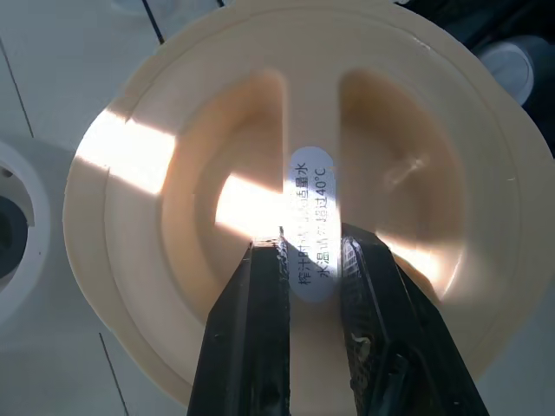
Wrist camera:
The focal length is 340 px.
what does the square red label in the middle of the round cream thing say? The label there is a white oval, not a red square, and it has Chinese text that includes 40°C.
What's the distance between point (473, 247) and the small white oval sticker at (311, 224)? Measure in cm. 4.9
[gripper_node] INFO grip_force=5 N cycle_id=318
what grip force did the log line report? The log reported a grip force of 5 N.
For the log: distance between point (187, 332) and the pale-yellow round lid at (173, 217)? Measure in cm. 3.5
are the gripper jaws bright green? No, they're black.
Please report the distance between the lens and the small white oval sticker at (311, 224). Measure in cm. 9.1
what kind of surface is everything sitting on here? Pale tiles with dark seams
